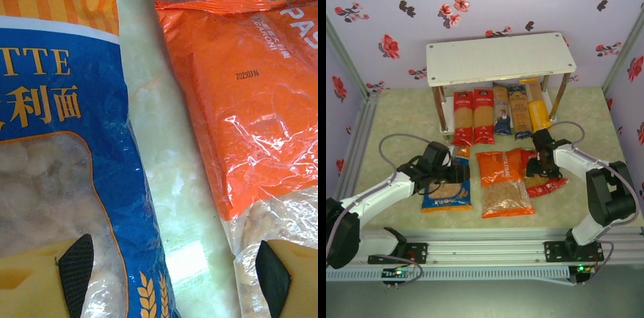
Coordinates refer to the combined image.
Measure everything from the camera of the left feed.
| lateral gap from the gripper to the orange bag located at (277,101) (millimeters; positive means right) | +67 |
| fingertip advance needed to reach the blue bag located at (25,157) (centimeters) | 3 |
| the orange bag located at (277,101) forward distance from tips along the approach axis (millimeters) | 108 |
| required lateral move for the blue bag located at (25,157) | left |
